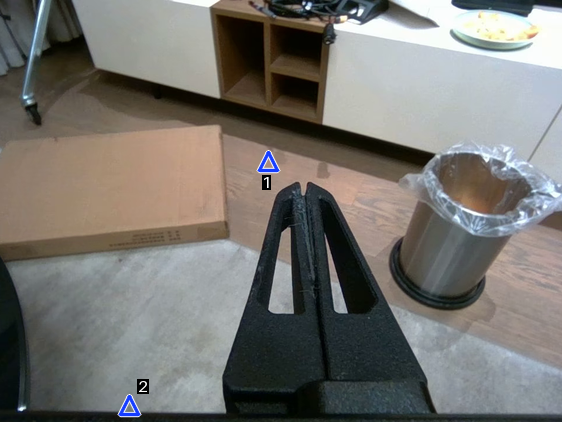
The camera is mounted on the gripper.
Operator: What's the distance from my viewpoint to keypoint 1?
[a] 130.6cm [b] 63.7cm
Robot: [a]
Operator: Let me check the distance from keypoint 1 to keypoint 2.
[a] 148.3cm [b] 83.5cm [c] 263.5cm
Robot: [b]
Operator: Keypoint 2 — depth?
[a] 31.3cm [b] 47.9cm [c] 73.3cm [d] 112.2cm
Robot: [c]
